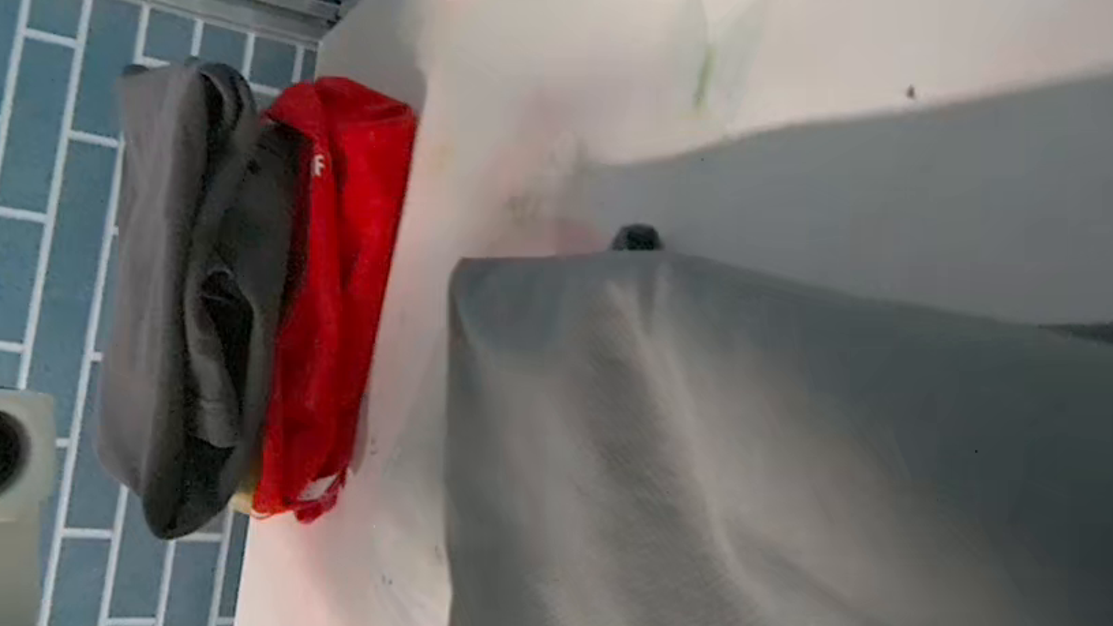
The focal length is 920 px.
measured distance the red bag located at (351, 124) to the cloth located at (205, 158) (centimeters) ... 7.0
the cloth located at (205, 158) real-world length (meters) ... 0.212
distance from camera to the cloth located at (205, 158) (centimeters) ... 41.8
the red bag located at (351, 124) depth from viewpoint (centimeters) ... 44.6
